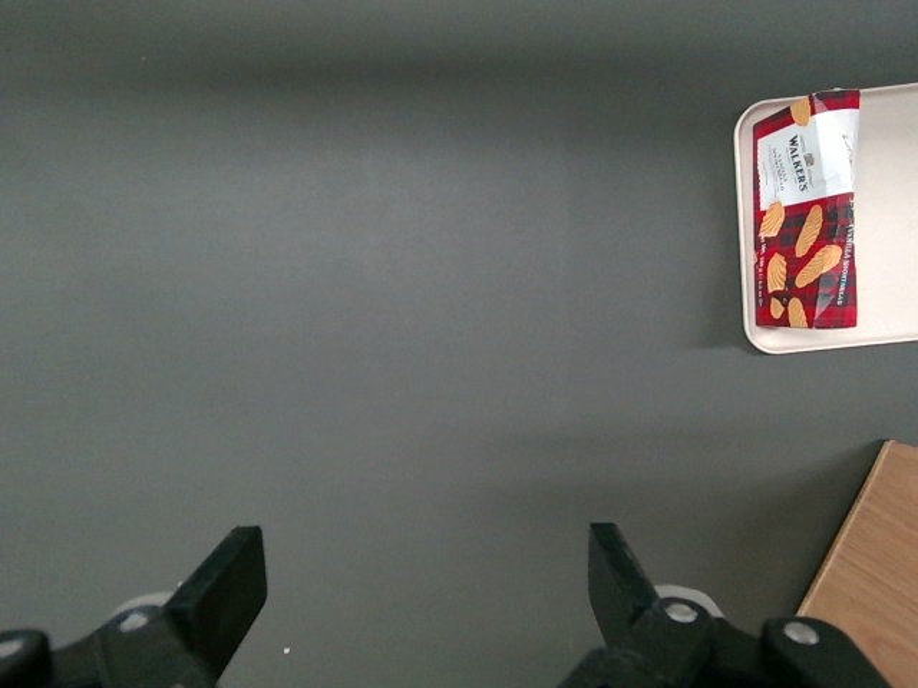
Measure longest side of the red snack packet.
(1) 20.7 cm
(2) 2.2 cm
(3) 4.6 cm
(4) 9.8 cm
(1)
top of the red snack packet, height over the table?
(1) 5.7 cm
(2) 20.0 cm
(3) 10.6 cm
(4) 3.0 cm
(3)
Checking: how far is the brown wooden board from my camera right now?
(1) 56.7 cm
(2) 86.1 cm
(1)
